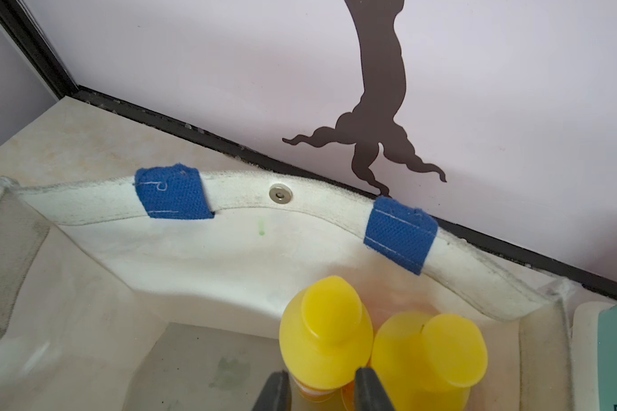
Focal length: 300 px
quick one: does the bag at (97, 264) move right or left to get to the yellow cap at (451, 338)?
right
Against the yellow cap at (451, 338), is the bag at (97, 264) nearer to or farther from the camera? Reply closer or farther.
farther
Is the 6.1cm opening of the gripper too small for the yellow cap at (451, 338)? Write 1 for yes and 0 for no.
0
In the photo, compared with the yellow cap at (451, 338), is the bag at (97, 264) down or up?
up
